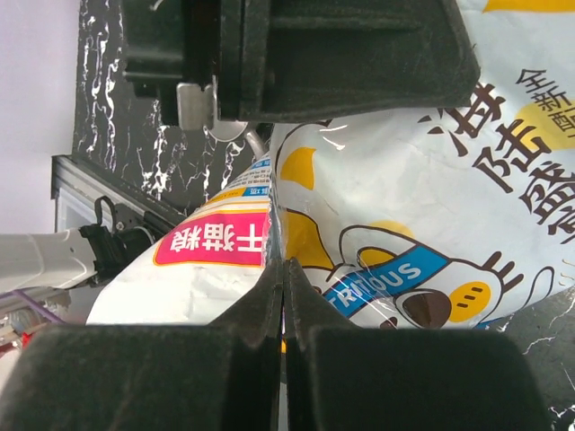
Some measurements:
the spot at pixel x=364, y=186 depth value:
132 mm
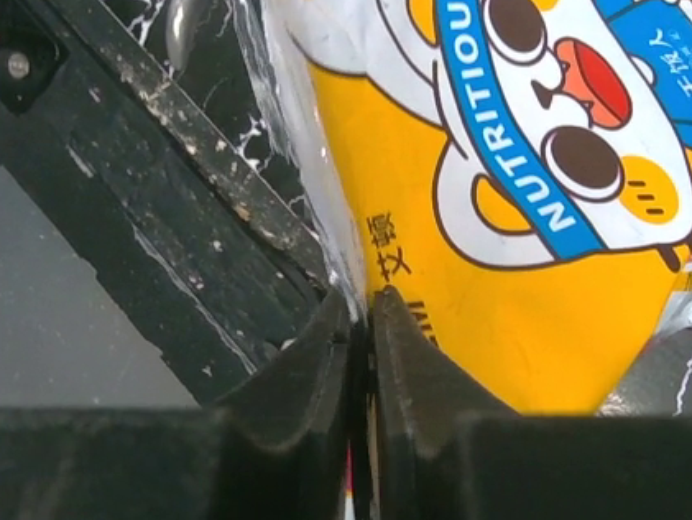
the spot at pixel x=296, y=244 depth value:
443 mm
